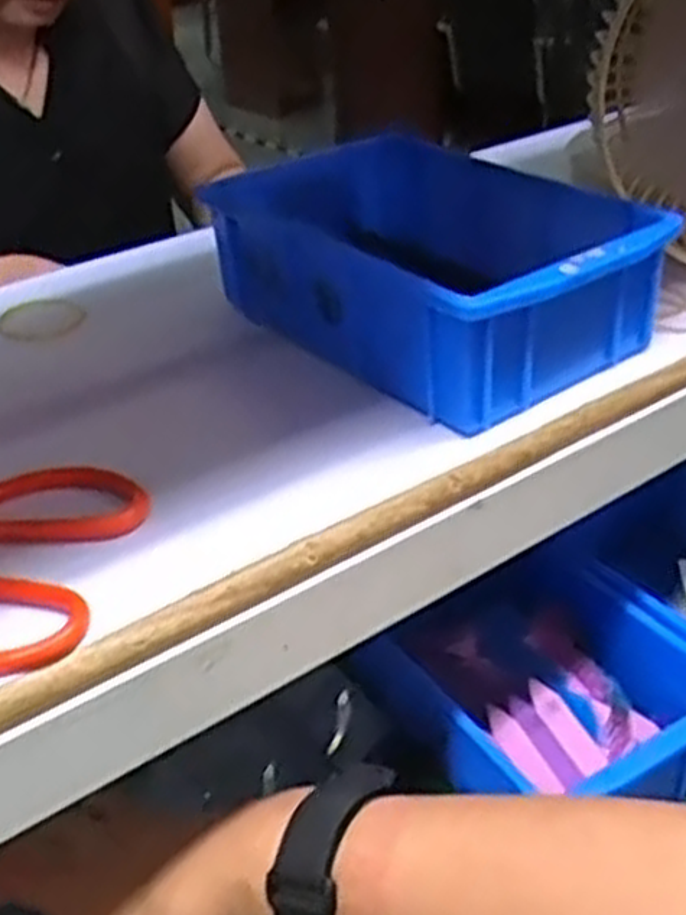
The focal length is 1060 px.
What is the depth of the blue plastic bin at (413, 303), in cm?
50.2
